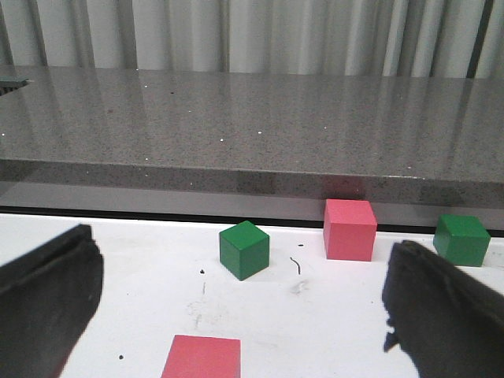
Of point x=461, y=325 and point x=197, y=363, point x=197, y=363 is lower.
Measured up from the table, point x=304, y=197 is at 51 millimetres.
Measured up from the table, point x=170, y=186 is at 60 millimetres.
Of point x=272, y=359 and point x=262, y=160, point x=272, y=359 is lower.
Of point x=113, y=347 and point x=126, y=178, point x=126, y=178 is higher.
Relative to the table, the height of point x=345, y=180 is 85 millimetres.
